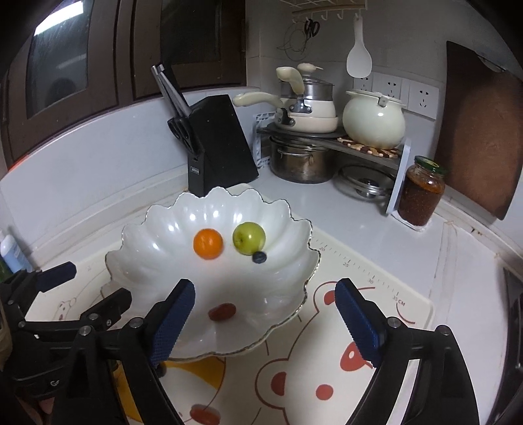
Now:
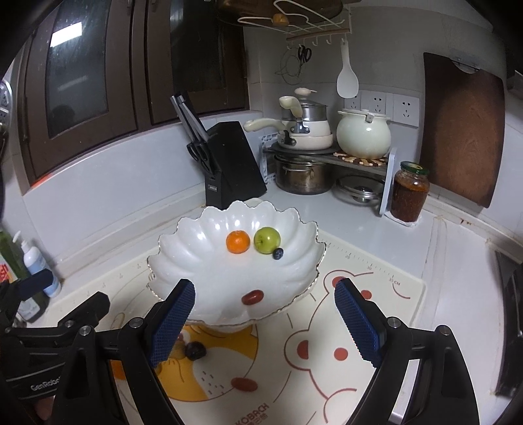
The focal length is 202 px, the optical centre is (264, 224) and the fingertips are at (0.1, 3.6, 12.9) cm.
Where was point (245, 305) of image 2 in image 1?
[212, 321]
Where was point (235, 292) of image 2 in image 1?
[203, 303]
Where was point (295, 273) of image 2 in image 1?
[278, 285]
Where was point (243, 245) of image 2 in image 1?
[213, 248]
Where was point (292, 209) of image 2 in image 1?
[283, 201]
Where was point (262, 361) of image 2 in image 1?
[228, 393]
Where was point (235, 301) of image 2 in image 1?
[201, 314]
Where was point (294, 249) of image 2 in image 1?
[280, 253]
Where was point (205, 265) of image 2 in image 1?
[175, 262]
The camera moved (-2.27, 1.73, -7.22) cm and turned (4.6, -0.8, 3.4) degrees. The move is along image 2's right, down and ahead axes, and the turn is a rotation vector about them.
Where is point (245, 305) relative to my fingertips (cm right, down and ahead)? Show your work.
In image 1: (212, 321)
Lens distortion: too large to triangulate
Estimated depth: about 28.2 cm
Right of the camera: about -2.8 cm
Down from the camera: about 11.9 cm
Offset = (right, down, depth) - fingertips = (-2.8, 11.9, 28.2) - (0.1, 3.6, 12.9) = (-2.9, 8.3, 15.3) cm
Between the fingers? no
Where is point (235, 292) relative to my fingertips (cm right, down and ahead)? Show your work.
In image 1: (203, 303)
Lens distortion: too large to triangulate
Estimated depth: about 30.5 cm
Right of the camera: about -4.6 cm
Down from the camera: about 10.7 cm
Offset = (right, down, depth) - fingertips = (-4.6, 10.7, 30.5) - (0.1, 3.6, 12.9) = (-4.7, 7.1, 17.6) cm
Between the fingers? no
